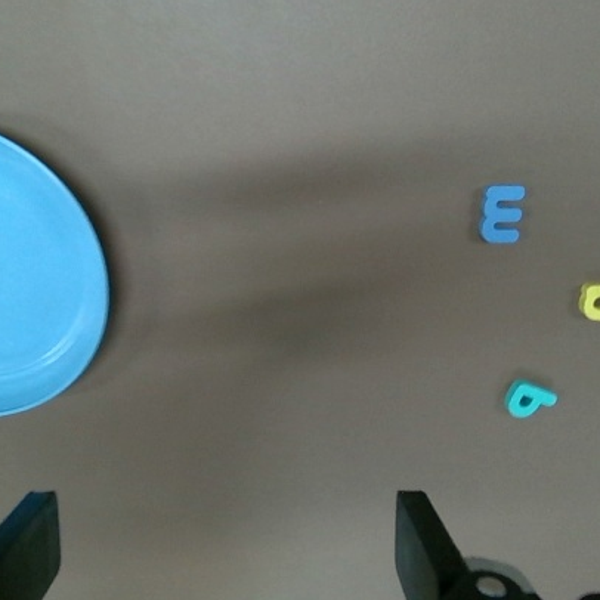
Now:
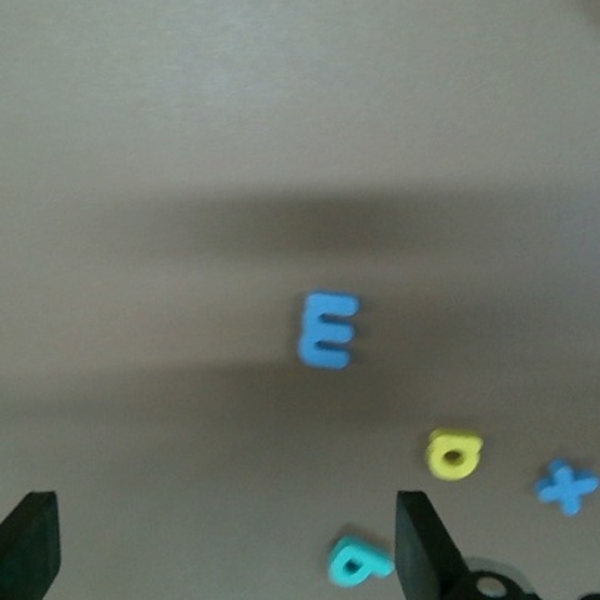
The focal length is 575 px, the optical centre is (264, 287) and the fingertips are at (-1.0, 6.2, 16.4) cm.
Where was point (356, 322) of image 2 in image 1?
[524, 204]
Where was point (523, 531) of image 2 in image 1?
out of view
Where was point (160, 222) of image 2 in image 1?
[358, 158]
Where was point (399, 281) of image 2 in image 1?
[556, 168]
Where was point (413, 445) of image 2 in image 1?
[568, 297]
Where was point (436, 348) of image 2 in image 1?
[585, 217]
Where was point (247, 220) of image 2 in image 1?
[436, 137]
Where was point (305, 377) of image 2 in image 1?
[485, 252]
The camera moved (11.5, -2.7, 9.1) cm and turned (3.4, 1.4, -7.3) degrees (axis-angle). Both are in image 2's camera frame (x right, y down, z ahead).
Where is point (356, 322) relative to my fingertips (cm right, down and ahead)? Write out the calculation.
Match in image 1: (524, 204)
Lens distortion: small
Corrected for the turn = (524, 204) rotated by (-3.4, -1.4, 7.3) degrees = (512, 271)
Disparity in x = 512 − 356 = 156 px
Pixels from centre = 512 − 264 = 248 px
Depth = (focal length × move right − pixels from centre × move ahead) ÷ disparity = (575 × 11.5 − 248 × 9.1) ÷ 156 = (6612.5 − 2256.8) ÷ 156 = 4355.7 ÷ 156 = 27.9 cm
Right of the camera = (x − centre x) × depth ÷ focal length = (356 − 264) × 27.9 ÷ 575 = 4.5 cm
Down from the camera = (y − centre y) × depth ÷ focal length = (322 − 287) × 27.9 ÷ 575 = 1.7 cm
Offset = (right, down, depth) − fingertips = (4.5, 1.7, 27.9) − (-1.0, 6.2, 16.4) = (5.5, -4.5, 11.5) cm
If I closed now, would that point be between the fingertips? no
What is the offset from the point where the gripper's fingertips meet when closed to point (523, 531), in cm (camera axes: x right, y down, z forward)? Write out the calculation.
Match in image 1: out of view, so can't triangulate
Depth ≈ 31.0 cm
Right of the camera ≈ 14.1 cm
Down from the camera ≈ 13.3 cm
Offset = (right, down, depth) − fingertips = (14.1, 13.3, 31.0) − (-1.0, 6.2, 16.4) = (15.1, 7.1, 14.6) cm
If I closed now, would that point be between the fingertips? no
